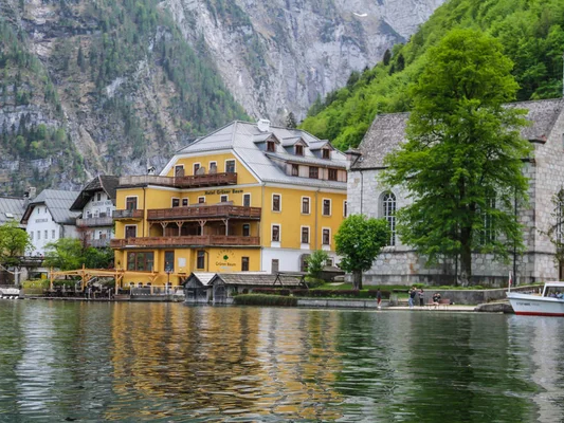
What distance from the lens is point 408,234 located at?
66401 mm

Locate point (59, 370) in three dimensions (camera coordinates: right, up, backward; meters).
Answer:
(-4.57, -3.27, -21.53)

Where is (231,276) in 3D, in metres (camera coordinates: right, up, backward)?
(-3.65, -4.67, -75.34)

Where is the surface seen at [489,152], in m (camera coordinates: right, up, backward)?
(12.94, 3.66, -65.64)

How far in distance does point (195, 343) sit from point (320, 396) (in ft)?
38.1

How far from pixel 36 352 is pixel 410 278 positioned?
52.6m

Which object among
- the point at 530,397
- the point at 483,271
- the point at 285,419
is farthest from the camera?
the point at 483,271

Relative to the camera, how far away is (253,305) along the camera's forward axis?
6998 centimetres

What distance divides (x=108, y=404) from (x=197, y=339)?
14.0 metres

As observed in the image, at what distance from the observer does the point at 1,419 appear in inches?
608

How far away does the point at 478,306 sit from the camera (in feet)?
194

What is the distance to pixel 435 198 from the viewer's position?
65.3m

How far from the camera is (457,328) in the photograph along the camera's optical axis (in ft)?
132

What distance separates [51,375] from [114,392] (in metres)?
2.88

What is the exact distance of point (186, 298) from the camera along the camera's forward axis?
7606 centimetres

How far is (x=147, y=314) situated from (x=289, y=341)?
21.5 m

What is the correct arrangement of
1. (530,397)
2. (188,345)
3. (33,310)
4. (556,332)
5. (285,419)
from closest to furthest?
(285,419)
(530,397)
(188,345)
(556,332)
(33,310)

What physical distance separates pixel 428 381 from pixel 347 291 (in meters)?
47.9

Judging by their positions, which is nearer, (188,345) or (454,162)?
(188,345)

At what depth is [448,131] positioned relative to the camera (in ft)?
215

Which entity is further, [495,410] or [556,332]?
[556,332]

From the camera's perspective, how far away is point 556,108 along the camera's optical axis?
7383 centimetres

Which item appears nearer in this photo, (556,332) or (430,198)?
(556,332)
